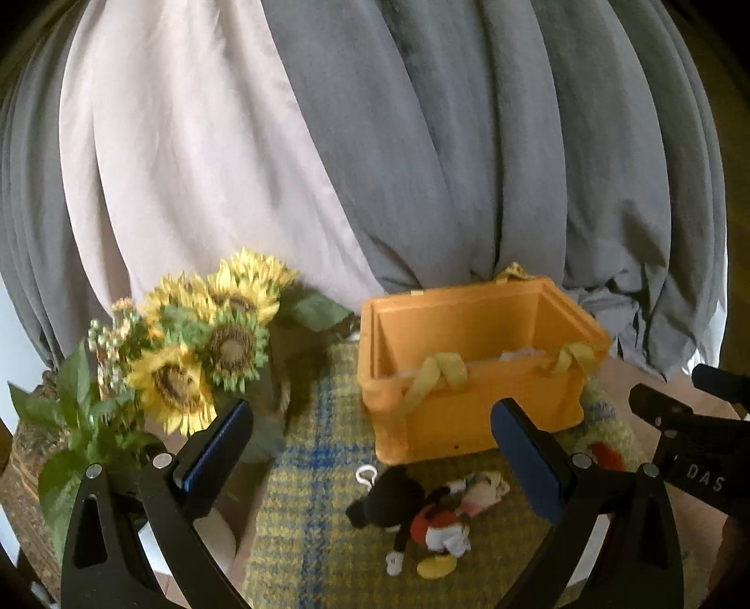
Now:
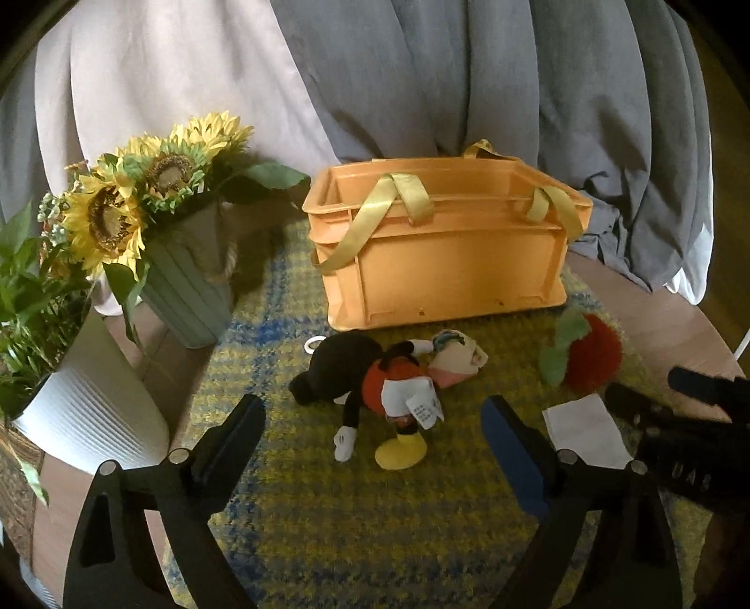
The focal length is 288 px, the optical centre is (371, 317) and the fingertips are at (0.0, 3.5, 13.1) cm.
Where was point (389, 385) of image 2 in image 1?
[432, 530]
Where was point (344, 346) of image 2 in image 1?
[395, 492]
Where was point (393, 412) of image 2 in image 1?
[433, 546]
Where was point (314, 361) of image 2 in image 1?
[368, 498]
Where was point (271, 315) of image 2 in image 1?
[322, 439]
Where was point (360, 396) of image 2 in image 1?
[408, 533]
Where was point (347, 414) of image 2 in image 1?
[397, 544]
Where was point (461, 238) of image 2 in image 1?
[493, 391]
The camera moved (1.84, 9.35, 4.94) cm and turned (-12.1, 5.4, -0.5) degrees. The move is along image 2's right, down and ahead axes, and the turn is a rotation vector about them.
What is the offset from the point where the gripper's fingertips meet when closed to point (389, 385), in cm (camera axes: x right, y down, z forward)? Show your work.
Same point in image 1: (432, 530)
Lens distortion: too large to triangulate
Depth by eye: about 17.5 cm
Right of the camera = (x - centre x) * depth / focal length = (389 - 371) * 17.5 / 288 = 1.1 cm
Down from the camera = (y - centre y) * depth / focal length = (385 - 317) * 17.5 / 288 = 4.1 cm
From the fingertips = (right, down, depth) - fingertips = (1.1, 4.1, 17.5) - (0.0, 3.5, 13.1) = (1.1, 0.6, 4.4) cm
Would closing now pinch that exact spot? no
